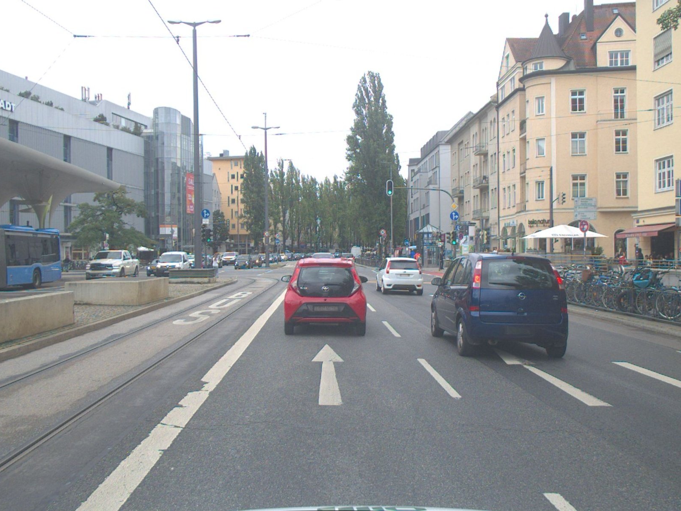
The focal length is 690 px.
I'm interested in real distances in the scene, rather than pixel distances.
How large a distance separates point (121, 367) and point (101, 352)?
1566 millimetres

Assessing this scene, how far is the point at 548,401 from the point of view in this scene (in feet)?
24.9

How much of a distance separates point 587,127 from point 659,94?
22.6 metres

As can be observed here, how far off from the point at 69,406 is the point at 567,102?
6395cm

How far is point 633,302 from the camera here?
17.9 m

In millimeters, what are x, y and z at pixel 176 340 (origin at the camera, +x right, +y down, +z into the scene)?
(-2944, 1464, 12356)

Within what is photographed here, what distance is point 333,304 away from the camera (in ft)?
41.7

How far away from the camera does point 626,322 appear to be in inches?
657

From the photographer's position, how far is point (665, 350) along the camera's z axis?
11.9 meters

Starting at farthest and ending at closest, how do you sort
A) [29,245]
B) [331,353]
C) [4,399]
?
[29,245]
[331,353]
[4,399]

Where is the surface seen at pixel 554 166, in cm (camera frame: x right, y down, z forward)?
(2011, -791, 6456)

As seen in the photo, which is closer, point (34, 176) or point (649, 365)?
point (649, 365)

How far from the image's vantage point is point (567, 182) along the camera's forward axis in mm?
64314

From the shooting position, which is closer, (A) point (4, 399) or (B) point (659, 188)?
(A) point (4, 399)

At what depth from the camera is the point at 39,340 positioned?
11522 millimetres

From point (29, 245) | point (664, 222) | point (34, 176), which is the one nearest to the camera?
point (29, 245)

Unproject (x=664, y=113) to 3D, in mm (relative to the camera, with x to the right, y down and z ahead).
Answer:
(19387, -8112, 41275)

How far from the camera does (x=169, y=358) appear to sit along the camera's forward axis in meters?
10.2

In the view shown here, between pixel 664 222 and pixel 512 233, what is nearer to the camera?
pixel 664 222

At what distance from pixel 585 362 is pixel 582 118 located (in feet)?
192

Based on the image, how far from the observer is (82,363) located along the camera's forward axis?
387 inches

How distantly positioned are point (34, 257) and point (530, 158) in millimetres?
46684

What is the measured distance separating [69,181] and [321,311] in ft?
125
